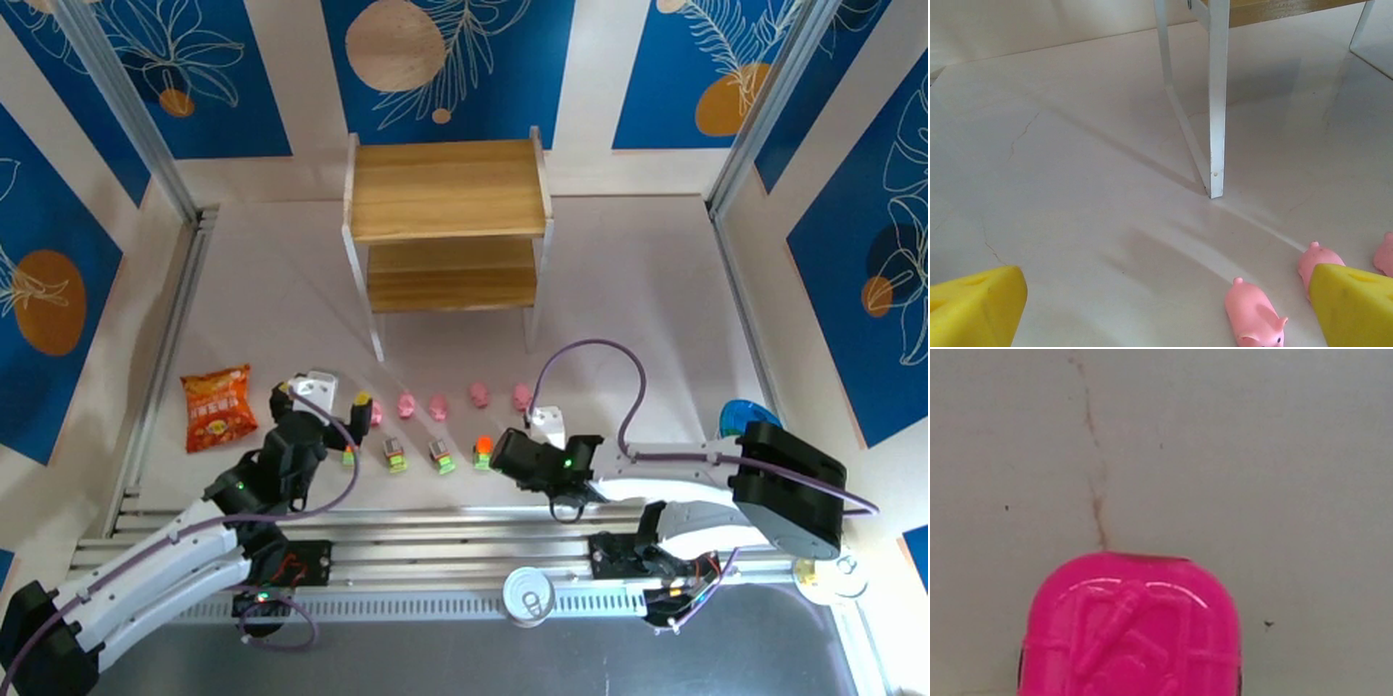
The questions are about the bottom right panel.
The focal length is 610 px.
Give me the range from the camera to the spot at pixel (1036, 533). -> 9.8 cm
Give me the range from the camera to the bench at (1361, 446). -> 10.4 cm
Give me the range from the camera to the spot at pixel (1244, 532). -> 10.0 cm
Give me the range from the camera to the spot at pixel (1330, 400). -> 10.4 cm
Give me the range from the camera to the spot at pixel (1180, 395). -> 10.3 cm
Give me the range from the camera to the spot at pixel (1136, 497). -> 10.0 cm
